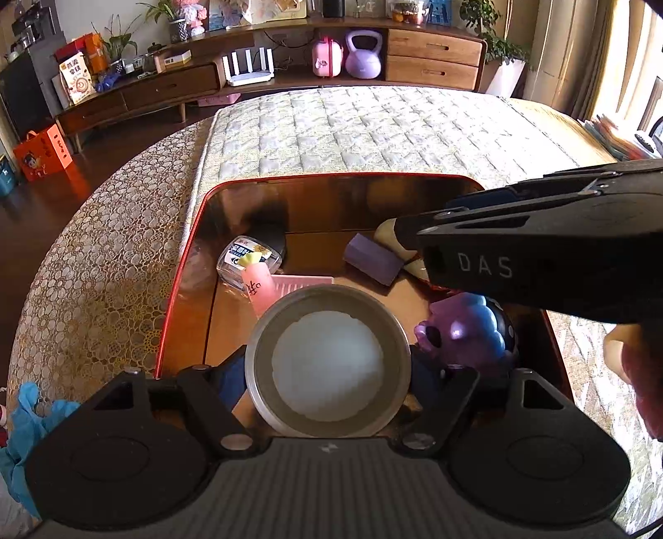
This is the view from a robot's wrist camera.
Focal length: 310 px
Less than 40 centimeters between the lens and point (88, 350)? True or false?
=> True.
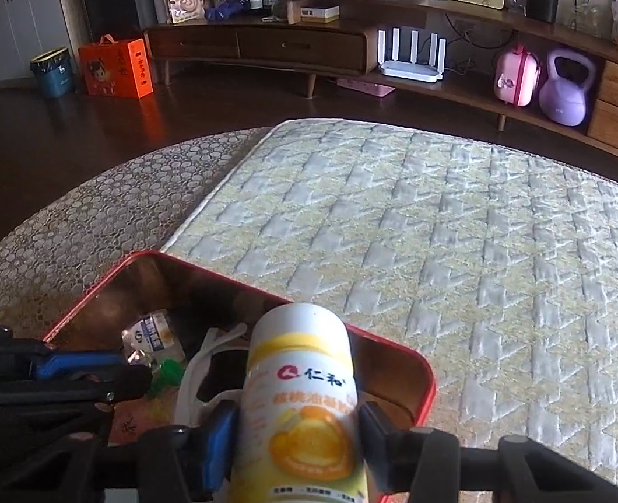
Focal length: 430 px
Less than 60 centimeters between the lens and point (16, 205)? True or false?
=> False.
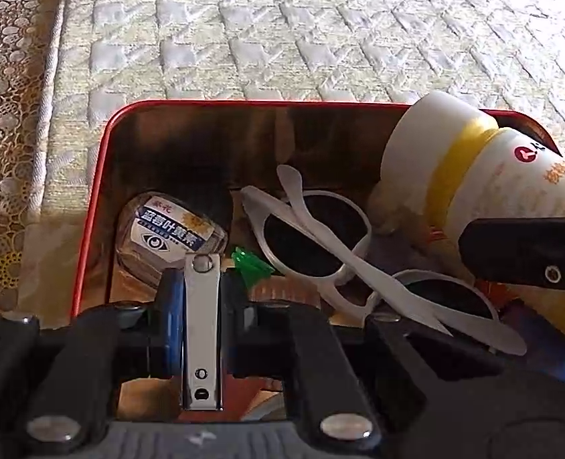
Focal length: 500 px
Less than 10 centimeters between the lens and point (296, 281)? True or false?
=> False.
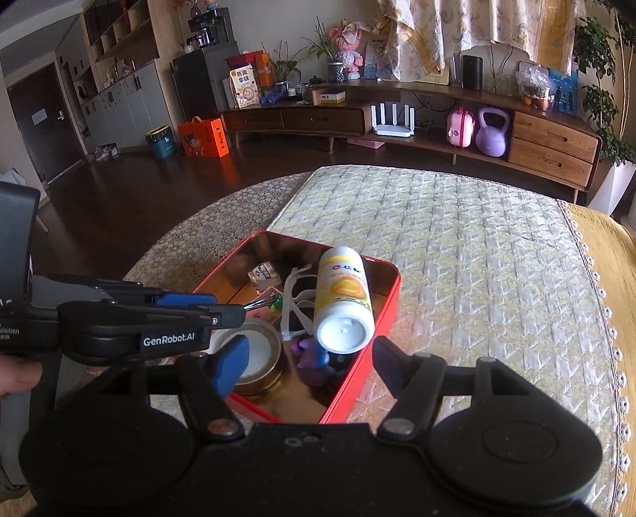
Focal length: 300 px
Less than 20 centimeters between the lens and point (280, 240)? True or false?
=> False.
